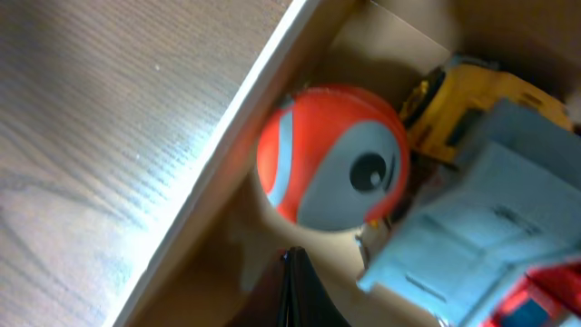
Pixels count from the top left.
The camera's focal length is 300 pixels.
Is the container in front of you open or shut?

Open

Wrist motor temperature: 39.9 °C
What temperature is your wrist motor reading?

39.9 °C

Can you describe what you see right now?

I see an open box or drawer on or beside a wood-grain surface, holding a round orange-and-grey toy with an eye, a yellow toy, a blocky light-blue toy and something red, with dark gripper tips at the bottom.

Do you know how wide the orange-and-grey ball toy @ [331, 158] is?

around 5.3 centimeters

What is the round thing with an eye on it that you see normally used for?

Playing with

